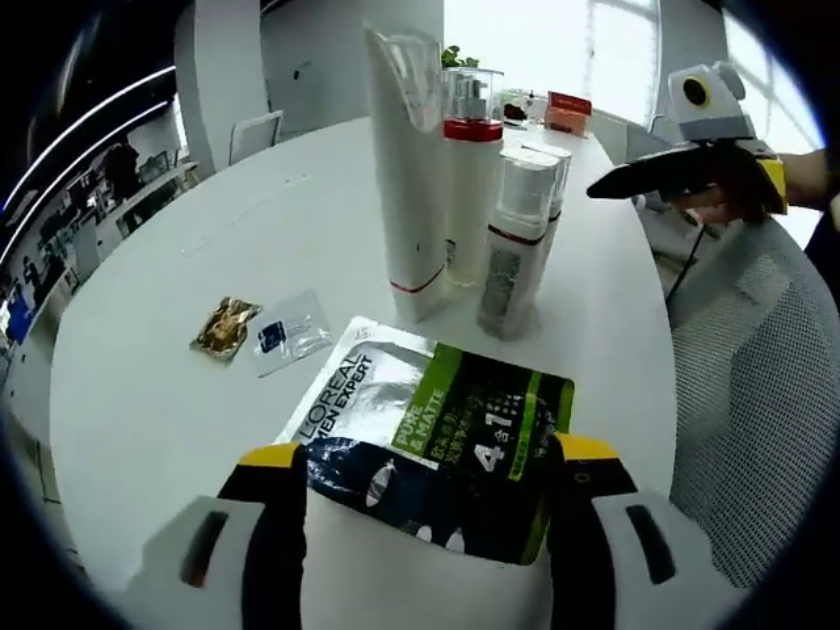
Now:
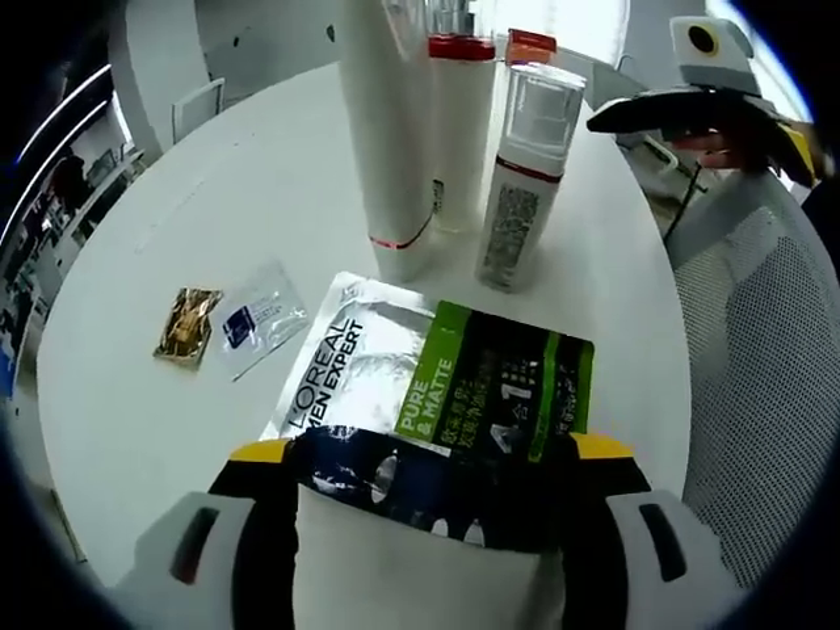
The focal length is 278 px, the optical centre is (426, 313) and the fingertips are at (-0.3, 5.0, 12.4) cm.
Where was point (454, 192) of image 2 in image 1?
[465, 251]
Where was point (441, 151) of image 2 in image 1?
[453, 216]
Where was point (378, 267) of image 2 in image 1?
[395, 305]
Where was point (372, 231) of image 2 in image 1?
[391, 276]
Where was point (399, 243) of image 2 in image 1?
[412, 288]
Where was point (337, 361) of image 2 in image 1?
[348, 386]
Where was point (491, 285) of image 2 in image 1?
[487, 331]
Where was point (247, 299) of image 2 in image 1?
[282, 315]
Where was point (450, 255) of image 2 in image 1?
[458, 303]
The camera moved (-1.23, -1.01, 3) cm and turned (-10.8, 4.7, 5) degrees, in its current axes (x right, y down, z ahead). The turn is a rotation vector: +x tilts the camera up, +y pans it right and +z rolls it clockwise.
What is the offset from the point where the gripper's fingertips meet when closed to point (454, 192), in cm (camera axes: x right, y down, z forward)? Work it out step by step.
In image 1: (465, 251)
Lens distortion: too large to triangulate
Depth by eye ≈ 16.0 cm
Right of the camera ≈ 1.8 cm
Down from the camera ≈ -7.5 cm
Offset = (right, down, depth) - fingertips = (1.8, -7.5, 16.0) - (-0.3, 5.0, 12.4) = (2.1, -12.5, 3.6) cm
Would the fingertips close on that exact spot? no
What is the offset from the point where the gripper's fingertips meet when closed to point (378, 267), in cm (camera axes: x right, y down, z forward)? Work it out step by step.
In image 1: (395, 305)
Lens distortion: too large to triangulate
Depth by eye ≈ 16.8 cm
Right of the camera = (x - centre x) * depth / focal length = (378 - 426) * 16.8 / 278 = -2.9 cm
Down from the camera = (y - centre y) * depth / focal length = (267 - 313) * 16.8 / 278 = -2.8 cm
Offset = (right, down, depth) - fingertips = (-2.9, -2.8, 16.8) - (-0.3, 5.0, 12.4) = (-2.6, -7.8, 4.4) cm
Would the fingertips close on that exact spot? no
